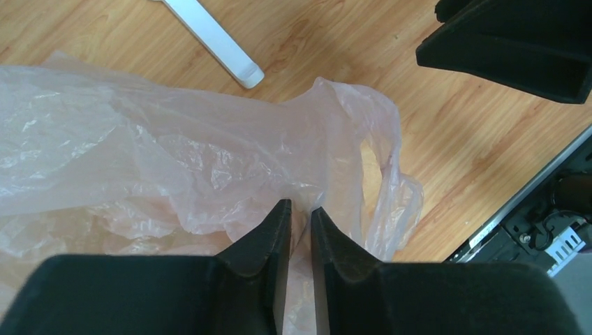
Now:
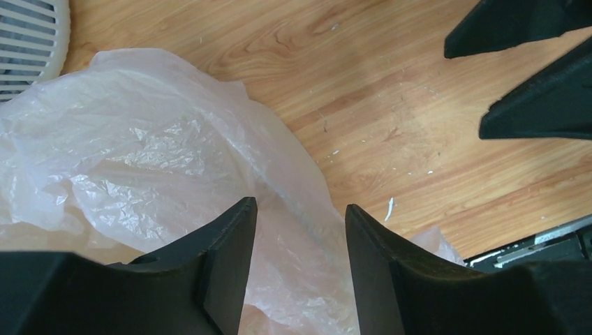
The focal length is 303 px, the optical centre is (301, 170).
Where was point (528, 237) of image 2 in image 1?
[463, 244]
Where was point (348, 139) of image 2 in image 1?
hidden
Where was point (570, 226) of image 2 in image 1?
[493, 221]
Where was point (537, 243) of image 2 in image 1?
[473, 246]
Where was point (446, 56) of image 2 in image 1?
moved
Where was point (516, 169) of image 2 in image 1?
[425, 189]
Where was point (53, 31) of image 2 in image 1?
out of view
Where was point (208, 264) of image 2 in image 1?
on the gripper
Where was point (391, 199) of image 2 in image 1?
hidden
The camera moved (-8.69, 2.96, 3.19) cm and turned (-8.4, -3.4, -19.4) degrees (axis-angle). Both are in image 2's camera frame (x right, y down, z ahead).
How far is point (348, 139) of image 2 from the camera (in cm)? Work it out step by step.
Match in image 1: hidden, so can't triangulate
Estimated depth ≈ 39.0 cm
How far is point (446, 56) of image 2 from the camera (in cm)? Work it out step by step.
Match in image 1: it moved, so can't triangulate
Estimated depth ≈ 17.1 cm
